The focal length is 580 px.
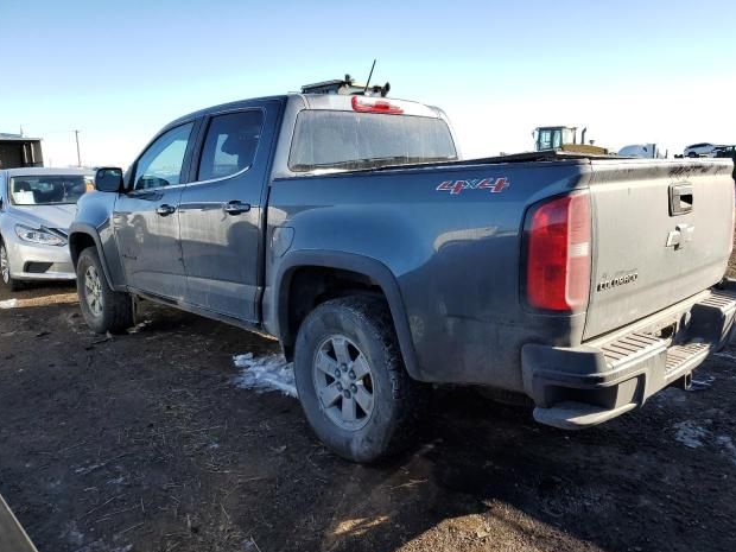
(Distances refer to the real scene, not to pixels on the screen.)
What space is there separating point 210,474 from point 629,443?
7.70 ft

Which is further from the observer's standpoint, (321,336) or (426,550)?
(321,336)

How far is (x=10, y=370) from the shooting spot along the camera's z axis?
499 cm

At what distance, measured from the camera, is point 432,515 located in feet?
8.85

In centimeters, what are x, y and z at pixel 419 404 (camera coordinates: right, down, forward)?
(26, 65, 291)

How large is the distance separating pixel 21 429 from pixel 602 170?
12.6ft

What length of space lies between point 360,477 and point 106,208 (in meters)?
3.74

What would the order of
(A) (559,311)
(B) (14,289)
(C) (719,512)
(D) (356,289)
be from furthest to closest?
(B) (14,289) > (D) (356,289) > (C) (719,512) > (A) (559,311)

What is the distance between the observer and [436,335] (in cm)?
259

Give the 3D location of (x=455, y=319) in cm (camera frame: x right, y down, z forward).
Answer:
(38, 19, 251)

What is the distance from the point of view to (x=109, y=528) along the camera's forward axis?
8.88 ft

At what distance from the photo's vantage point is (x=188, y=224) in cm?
420

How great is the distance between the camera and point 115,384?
4.56m

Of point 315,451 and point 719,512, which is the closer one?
point 719,512

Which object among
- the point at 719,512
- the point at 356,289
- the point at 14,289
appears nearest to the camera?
the point at 719,512

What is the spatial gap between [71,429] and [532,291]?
314 cm

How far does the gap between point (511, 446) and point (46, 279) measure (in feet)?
22.7

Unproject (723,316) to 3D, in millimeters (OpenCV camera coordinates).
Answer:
(1850, 210, 2998)

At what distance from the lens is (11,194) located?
27.8 feet

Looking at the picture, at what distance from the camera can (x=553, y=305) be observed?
2.21 m

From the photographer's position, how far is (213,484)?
3.03 metres

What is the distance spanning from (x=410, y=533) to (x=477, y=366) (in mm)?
817
